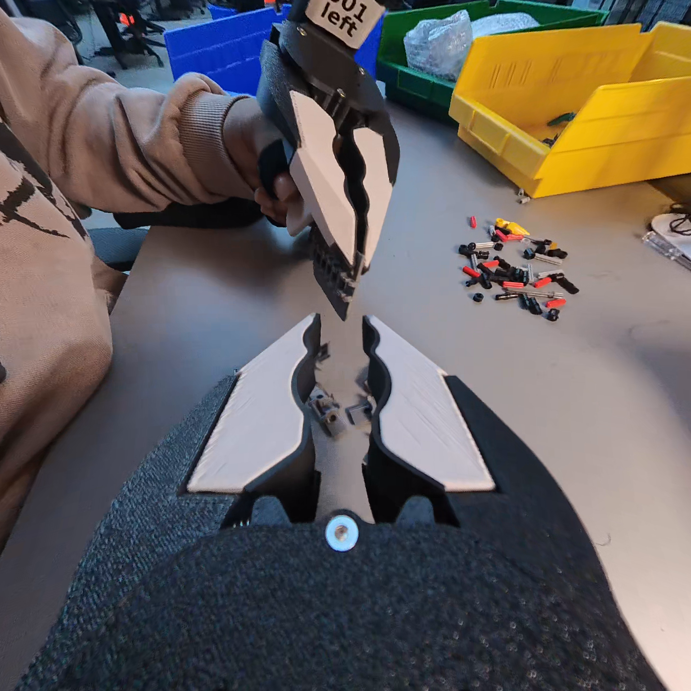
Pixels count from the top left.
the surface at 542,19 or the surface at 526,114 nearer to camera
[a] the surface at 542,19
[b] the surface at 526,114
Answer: [b] the surface at 526,114
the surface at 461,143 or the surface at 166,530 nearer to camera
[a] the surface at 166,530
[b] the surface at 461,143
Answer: [a] the surface at 166,530
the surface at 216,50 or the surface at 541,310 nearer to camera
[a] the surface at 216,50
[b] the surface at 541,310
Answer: [b] the surface at 541,310
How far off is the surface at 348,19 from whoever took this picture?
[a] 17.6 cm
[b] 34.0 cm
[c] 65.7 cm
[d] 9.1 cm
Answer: [a] 17.6 cm
